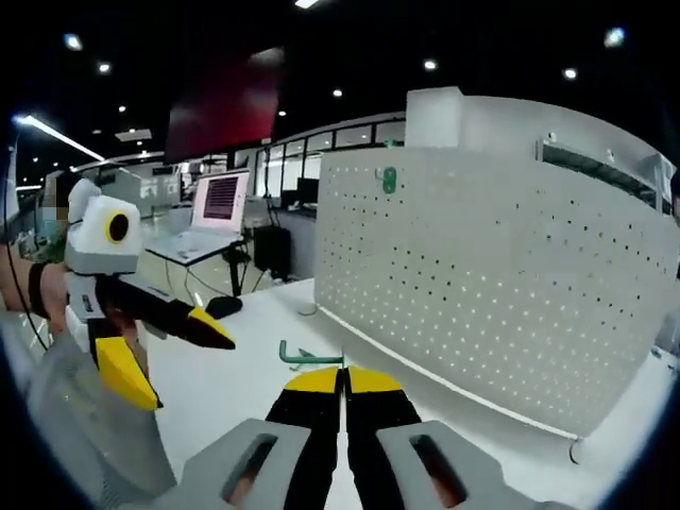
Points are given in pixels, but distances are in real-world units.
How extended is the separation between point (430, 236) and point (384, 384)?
27.1 cm

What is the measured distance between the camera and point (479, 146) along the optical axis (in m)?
2.026

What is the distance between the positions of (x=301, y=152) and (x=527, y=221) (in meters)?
5.530

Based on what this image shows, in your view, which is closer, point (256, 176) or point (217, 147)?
point (217, 147)

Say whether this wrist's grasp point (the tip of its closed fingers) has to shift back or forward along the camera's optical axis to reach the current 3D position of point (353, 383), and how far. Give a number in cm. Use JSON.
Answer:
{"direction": "back", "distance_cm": 4.2}

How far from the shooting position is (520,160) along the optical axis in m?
0.194

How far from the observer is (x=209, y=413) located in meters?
0.226

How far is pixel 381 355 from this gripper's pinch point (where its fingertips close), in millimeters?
311

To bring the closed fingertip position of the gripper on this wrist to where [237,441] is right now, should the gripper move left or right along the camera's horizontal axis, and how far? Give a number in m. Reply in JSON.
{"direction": "left", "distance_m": 0.043}

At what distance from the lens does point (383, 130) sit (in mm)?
3456

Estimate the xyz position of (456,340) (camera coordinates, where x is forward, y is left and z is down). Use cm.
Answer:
(30.5, -17.6, 12.1)

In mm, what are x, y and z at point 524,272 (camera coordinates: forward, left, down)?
(218, -231, 12)

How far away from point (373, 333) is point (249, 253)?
10.909 feet

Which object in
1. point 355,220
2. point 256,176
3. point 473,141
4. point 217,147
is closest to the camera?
point 355,220

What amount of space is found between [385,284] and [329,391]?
0.324 metres

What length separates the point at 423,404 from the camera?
287 millimetres

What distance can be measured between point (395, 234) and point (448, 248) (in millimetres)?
95

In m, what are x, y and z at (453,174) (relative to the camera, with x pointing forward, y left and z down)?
(0.268, -0.152, -0.122)

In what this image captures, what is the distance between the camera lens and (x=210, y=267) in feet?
8.745

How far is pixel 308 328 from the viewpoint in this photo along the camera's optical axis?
47.3 cm

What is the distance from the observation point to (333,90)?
2.983 meters

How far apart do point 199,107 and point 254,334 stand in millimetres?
783

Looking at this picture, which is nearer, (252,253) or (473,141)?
(473,141)

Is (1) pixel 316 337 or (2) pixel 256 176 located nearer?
(1) pixel 316 337

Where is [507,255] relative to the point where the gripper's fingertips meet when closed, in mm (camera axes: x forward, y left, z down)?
(106, -200, -65)

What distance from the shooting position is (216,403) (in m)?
0.247

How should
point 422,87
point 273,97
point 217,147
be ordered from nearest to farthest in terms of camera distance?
point 273,97 < point 217,147 < point 422,87
